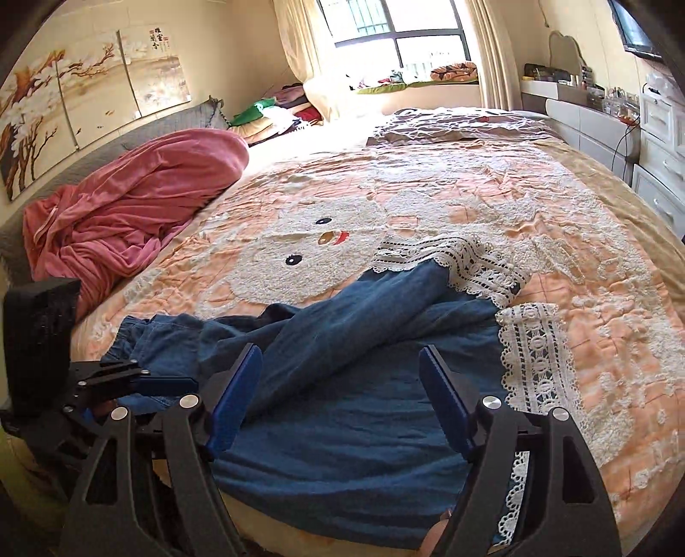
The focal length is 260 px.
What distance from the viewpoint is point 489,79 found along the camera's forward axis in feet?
5.446

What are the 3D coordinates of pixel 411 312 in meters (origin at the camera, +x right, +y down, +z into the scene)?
(0.061, 0.027, 0.220)

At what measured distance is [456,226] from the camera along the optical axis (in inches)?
13.60

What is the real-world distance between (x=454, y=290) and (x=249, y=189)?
0.769m

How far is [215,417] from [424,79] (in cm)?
312.3

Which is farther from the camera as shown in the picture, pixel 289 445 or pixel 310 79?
pixel 310 79

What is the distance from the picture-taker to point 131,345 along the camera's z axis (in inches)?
9.95

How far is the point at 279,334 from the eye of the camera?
22.2 cm

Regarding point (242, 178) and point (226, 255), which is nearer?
point (226, 255)

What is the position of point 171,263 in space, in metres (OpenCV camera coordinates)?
(-0.397, -0.042, 0.528)

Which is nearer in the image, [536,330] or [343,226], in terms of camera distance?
[536,330]

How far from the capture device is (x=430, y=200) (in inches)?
16.54

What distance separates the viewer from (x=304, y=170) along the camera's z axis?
78.0 centimetres

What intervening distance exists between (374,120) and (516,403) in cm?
167.7

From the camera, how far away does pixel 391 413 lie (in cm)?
17.1

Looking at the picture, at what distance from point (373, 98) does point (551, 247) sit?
9.330 ft

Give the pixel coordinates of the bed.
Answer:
[577, 239]

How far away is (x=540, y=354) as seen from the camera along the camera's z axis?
0.537 feet
